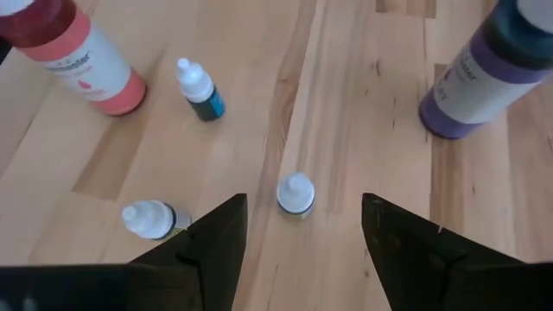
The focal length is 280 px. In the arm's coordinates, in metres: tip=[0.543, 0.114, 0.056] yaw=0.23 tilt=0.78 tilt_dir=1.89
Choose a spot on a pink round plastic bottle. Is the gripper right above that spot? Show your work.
Pink round plastic bottle: at (47, 27)
Going straight down, the gripper lands at: (308, 226)
Error right in the image ≈ -0.111 m
Error up in the image ≈ 0.073 m
Image right, in the arm's axes = (cos(yaw), sin(yaw)) = (cos(0.23), sin(0.23)) = (0.974, 0.228)
Image up, in the arm's axes = (-sin(yaw), cos(yaw)) = (-0.228, 0.974)
Move = error right × image right + error up × image up = -0.111 × (0.974, 0.228) + 0.073 × (-0.228, 0.974) = (-0.125, 0.046) m
Target = tip + move = (0.543, 0.114) + (-0.125, 0.046) = (0.418, 0.160) m
Distance to move = √((-0.125)² + 0.046²) = 0.133 m
Lined up (within 0.02 m)? 0.133 ≥ 0.02, so no
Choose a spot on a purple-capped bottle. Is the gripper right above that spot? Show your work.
Purple-capped bottle: at (502, 65)
Going straight down, the gripper lands at: (308, 226)
Error right in the image ≈ 0.080 m
Error up in the image ≈ 0.051 m
Image right, in the arm's axes = (cos(yaw), sin(yaw)) = (cos(0.23), sin(0.23)) = (0.974, 0.228)
Image up, in the arm's axes = (-sin(yaw), cos(yaw)) = (-0.228, 0.974)
Move = error right × image right + error up × image up = 0.080 × (0.974, 0.228) + 0.051 × (-0.228, 0.974) = (0.066, 0.068) m
Target = tip + move = (0.543, 0.114) + (0.066, 0.068) = (0.609, 0.182) m
Distance to move = √(0.066² + 0.068²) = 0.095 m
Lined up (within 0.02 m)? 0.095 ≥ 0.02, so no
